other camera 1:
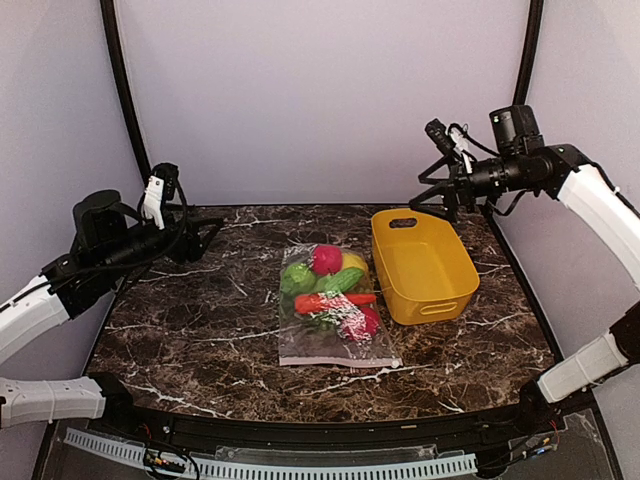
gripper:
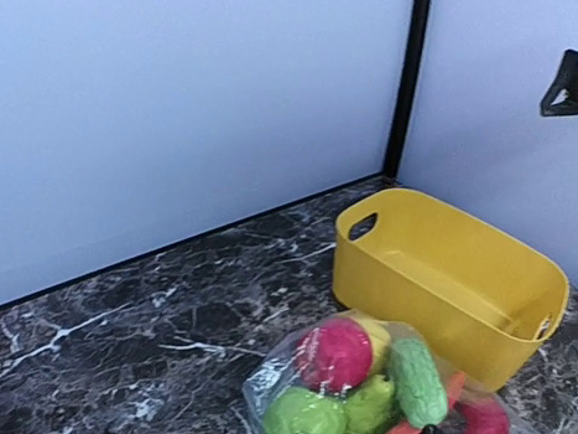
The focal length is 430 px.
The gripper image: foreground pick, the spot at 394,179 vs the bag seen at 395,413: The bag seen at 395,413.
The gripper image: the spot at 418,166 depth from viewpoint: 97.6cm.
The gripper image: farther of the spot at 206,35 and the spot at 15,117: The spot at 206,35.
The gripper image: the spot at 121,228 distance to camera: 61.3cm.
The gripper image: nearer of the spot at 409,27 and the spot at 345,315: The spot at 345,315.
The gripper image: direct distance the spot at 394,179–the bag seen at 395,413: 74.4cm.
